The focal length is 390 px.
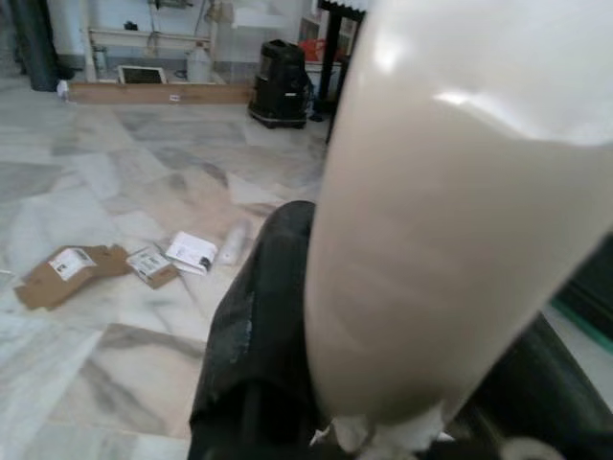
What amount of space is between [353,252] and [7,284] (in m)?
1.22

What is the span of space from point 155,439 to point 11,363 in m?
0.37

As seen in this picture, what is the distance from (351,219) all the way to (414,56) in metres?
0.03

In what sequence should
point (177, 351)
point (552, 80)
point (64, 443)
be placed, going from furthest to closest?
point (177, 351) > point (64, 443) > point (552, 80)

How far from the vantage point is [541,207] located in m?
0.05

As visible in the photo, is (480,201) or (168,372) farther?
(168,372)

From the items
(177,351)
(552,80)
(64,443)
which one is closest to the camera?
(552,80)

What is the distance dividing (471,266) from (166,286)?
110.9 cm

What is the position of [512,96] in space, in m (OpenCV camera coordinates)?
(0.025, -0.016, 0.048)

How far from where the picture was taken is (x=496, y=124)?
48 mm

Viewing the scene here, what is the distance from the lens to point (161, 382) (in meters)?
0.85

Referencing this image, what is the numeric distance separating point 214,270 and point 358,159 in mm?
1134

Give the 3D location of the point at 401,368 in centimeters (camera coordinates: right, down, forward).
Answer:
(1.6, 2.5, 6.8)

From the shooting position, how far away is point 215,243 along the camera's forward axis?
124.8 centimetres

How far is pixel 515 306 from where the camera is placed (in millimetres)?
61

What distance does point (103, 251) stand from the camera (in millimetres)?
1114

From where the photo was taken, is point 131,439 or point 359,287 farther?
point 131,439

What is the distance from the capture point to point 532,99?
1.88 inches

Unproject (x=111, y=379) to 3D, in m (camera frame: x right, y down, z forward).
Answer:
(-0.428, 0.338, 0.844)

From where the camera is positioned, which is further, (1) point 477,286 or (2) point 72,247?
(2) point 72,247

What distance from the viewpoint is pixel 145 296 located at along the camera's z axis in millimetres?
1031

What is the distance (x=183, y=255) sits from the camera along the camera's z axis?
1121 mm

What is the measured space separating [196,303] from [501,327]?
105.1 centimetres
